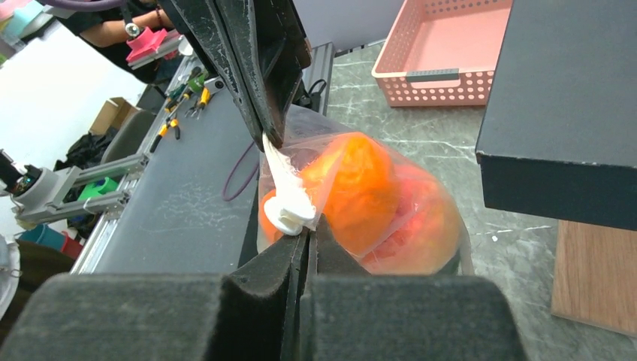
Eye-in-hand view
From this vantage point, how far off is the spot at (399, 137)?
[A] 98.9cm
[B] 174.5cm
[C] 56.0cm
[C]
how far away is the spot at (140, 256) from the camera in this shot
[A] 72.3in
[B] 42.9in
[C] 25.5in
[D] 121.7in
[C]
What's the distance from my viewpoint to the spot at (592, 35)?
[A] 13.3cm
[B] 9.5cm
[A]
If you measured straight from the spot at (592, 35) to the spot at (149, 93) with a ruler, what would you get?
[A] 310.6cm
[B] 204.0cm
[A]
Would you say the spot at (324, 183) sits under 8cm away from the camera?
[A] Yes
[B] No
[B]
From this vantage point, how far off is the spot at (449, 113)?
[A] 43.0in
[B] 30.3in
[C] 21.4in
[C]
